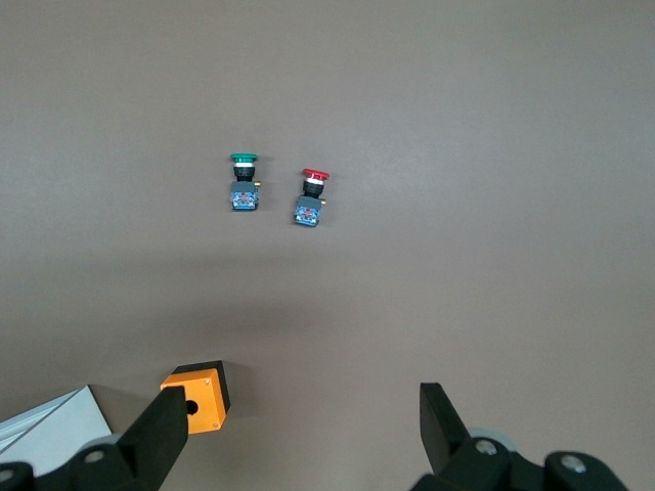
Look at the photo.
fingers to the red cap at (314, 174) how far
41.8 centimetres
